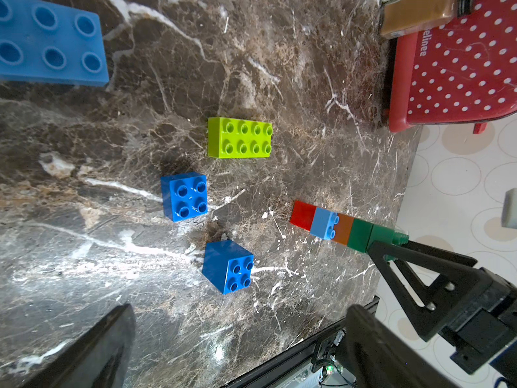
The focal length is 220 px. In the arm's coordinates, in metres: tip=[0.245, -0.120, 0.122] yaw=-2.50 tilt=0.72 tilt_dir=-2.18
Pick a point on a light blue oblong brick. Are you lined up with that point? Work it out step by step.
Light blue oblong brick: at (17, 42)
Going straight down, the gripper lands at: (149, 230)
Error right in the picture ≈ -0.056 m
Error up in the picture ≈ 0.112 m
Picture right, in the arm's axes = (cos(yaw), sin(yaw)) = (cos(-2.50), sin(-2.50)) = (-0.801, -0.598)
Picture up, in the arm's axes = (-sin(yaw), cos(yaw)) = (0.598, -0.801)
Move = error right × picture right + error up × picture up = -0.056 × (-0.801, -0.598) + 0.112 × (0.598, -0.801) = (0.112, -0.056) m
New position = tip + move = (0.245, -0.120) + (0.112, -0.056) = (0.357, -0.176) m
Distance to move = √(0.112² + (-0.056)²) = 0.125 m
Lined up (within 0.02 m)? 0.125 ≥ 0.02, so no
